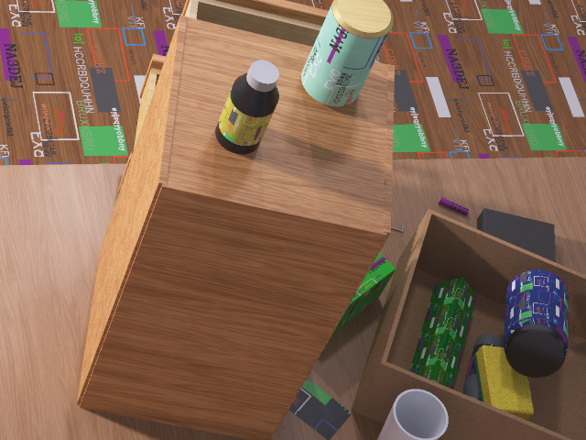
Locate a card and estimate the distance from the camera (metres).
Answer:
[319, 410], 2.145 metres

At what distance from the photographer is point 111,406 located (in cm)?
204.6

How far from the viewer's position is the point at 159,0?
3533 mm

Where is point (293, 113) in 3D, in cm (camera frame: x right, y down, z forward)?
(0.0, -11.3, 179.6)

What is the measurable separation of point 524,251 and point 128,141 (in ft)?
4.10

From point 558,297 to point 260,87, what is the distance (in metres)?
0.67

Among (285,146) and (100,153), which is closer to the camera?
(285,146)

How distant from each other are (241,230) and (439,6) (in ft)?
6.91

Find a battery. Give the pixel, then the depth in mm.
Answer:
(453, 206), 2392 mm

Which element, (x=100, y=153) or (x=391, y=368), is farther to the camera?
(x=100, y=153)

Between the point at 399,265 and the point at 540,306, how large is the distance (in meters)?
0.22

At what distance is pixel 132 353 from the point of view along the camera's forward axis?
1947mm

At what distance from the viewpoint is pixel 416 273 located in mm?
2312

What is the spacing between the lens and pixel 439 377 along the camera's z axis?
215.9 centimetres

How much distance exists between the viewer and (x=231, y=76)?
70.92 inches

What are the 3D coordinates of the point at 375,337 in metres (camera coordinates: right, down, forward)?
(0.108, 0.154, 2.215)

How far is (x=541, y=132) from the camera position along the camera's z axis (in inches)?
142.75

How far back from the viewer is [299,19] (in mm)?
1910

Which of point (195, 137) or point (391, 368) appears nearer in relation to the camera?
point (195, 137)
